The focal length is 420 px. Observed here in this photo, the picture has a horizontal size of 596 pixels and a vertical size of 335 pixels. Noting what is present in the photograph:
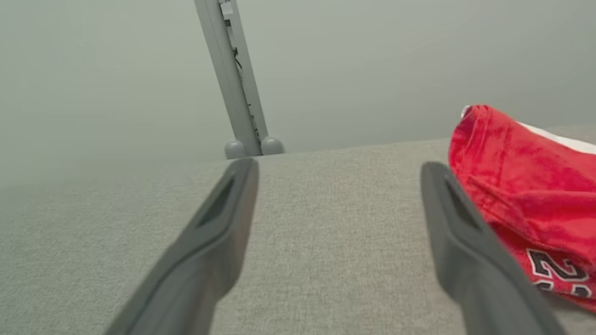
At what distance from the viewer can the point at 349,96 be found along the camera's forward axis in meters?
0.714

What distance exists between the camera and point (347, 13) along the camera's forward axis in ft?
2.106

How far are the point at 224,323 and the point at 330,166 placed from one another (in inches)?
7.97

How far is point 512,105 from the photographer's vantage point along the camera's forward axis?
0.671 meters

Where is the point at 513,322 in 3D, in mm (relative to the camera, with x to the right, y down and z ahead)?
(34, 25, 64)

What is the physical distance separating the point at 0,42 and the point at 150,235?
623mm

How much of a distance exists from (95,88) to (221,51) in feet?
0.814

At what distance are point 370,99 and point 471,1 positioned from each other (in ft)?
0.735

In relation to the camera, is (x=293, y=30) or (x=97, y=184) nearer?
(x=97, y=184)

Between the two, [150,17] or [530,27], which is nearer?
[530,27]

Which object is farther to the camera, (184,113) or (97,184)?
(184,113)

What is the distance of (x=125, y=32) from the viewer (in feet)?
2.349

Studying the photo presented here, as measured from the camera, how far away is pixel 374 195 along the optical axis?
350mm

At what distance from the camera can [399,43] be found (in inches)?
25.67

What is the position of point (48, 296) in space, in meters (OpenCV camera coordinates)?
(-0.177, 0.092, 0.318)

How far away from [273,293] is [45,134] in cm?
75.4

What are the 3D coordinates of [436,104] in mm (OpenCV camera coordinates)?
(238, -110, 694)

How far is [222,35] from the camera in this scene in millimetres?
700

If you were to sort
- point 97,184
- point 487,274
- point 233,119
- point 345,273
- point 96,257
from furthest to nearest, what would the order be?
point 233,119 > point 97,184 > point 96,257 > point 345,273 > point 487,274

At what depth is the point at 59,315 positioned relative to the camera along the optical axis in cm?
30.0

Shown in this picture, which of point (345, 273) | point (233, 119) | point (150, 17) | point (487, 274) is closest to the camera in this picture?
point (487, 274)

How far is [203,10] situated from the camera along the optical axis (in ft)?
2.231

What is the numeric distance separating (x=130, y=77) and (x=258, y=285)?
593 mm
